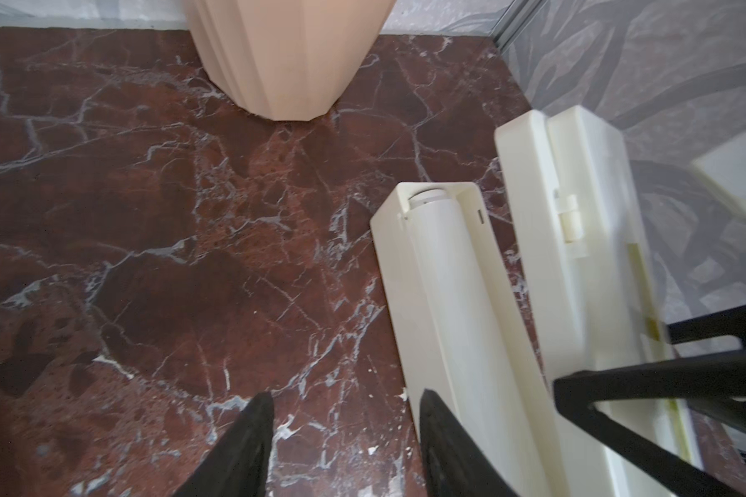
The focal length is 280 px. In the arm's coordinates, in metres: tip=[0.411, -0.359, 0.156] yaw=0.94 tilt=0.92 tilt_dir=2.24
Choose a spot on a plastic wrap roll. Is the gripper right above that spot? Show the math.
Plastic wrap roll: pixel (492, 418)
Where the gripper would land: (286, 388)
Gap right in the picture ≈ 0.133 m
Gap up in the picture ≈ -0.018 m
Picture right, in the arm's axes = (cos(yaw), sin(yaw)) = (cos(0.94), sin(0.94)) = (0.590, 0.808)
Picture up, in the arm's axes = (-sin(yaw), cos(yaw)) = (-0.808, 0.590)
Move = gap right · picture right + gap up · picture up = 0.133 · (0.590, 0.808) + (-0.018) · (-0.808, 0.590) = (0.093, 0.097) m
New position = tip + move = (0.411, -0.359) + (0.093, 0.097) = (0.504, -0.262) m
Distance to move = √(0.093² + 0.097²) = 0.134 m
Lined up (within 0.02 m)? 0.134 ≥ 0.02, so no
